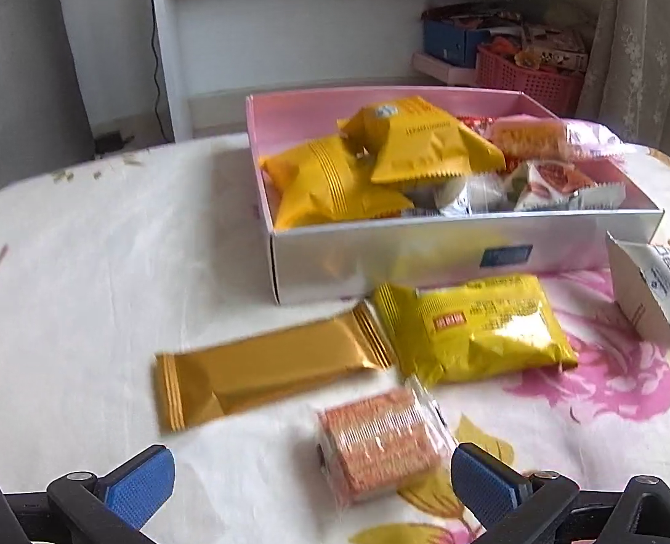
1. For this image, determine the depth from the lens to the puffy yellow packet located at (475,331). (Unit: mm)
It's roughly 194 mm from the lens.
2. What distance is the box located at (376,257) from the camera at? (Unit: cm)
It's 22.1 cm away.
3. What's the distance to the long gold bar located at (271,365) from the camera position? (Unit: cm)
Estimated at 19.7 cm.
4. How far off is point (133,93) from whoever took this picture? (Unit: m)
It's about 0.993 m away.
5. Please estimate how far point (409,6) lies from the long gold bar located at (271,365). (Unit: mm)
Estimated: 1183 mm.
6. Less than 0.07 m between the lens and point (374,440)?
No.
